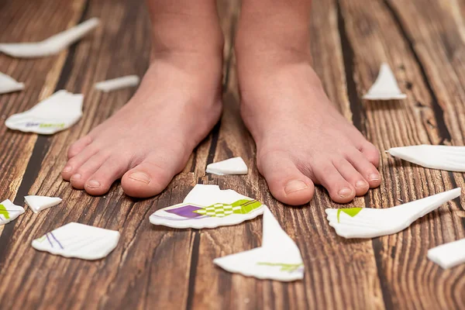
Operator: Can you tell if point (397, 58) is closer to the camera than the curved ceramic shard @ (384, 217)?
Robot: no
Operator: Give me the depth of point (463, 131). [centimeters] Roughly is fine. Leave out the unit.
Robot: 63
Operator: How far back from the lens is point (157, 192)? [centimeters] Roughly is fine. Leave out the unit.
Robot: 55
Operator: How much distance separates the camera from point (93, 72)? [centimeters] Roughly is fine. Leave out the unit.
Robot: 73
